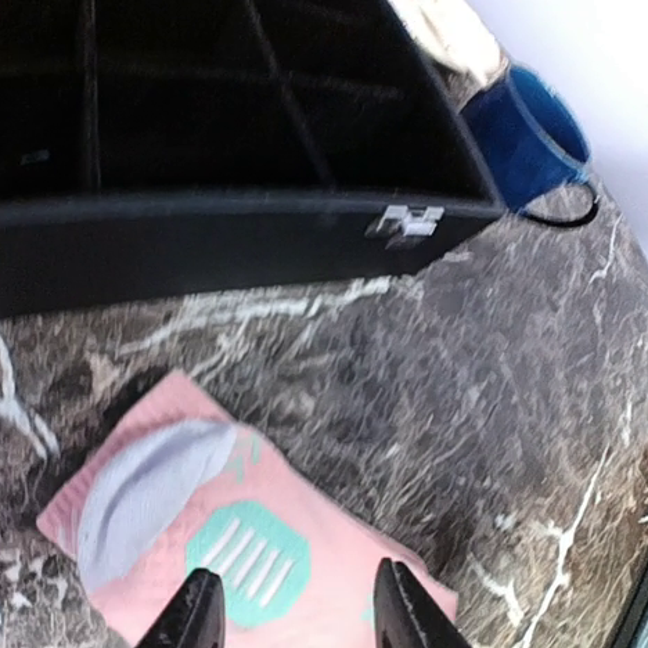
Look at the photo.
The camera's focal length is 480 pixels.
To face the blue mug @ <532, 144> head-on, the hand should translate 14.7cm right and 8.9cm up.
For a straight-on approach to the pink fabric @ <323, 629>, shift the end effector 1.2cm right and 9.4cm down.
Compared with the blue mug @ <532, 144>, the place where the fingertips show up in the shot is lower.
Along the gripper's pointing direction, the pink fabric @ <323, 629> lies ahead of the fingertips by 4.4cm.
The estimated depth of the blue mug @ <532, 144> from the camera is 25.0cm.
